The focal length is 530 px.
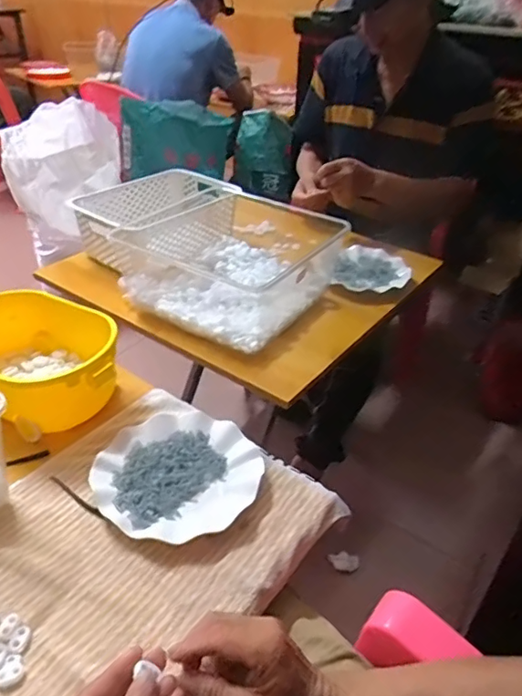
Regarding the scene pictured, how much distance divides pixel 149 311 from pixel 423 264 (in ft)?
1.967

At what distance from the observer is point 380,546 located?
1.121 meters

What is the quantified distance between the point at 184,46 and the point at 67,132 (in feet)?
1.719

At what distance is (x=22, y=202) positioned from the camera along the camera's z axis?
1.689 meters

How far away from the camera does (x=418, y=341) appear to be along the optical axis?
5.645 feet

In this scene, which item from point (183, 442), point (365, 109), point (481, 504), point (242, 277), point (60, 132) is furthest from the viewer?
point (60, 132)

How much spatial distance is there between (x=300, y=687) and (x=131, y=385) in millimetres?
452

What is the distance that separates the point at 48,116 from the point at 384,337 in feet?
4.255

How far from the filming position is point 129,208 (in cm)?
121.0

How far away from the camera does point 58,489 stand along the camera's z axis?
1.969ft

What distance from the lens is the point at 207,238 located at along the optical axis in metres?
1.041

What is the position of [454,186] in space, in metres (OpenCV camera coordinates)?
(0.428, -0.358, 1.178)

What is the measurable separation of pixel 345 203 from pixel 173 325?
2.128ft

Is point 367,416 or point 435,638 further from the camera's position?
point 367,416

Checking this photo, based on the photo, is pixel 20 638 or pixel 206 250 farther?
pixel 206 250

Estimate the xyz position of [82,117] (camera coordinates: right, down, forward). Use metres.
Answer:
(-0.587, -0.760, 1.761)

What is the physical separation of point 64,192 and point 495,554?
143.3 cm

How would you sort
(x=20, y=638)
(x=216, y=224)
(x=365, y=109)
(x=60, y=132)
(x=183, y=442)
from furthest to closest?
(x=60, y=132) → (x=365, y=109) → (x=216, y=224) → (x=183, y=442) → (x=20, y=638)

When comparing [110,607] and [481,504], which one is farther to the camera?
[481,504]

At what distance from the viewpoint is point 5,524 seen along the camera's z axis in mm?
564

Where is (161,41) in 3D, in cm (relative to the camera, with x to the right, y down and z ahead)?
(-34.4, -106.5, 185.7)

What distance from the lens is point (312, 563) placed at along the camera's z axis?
108.6 centimetres

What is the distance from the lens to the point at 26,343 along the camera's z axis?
76.4cm
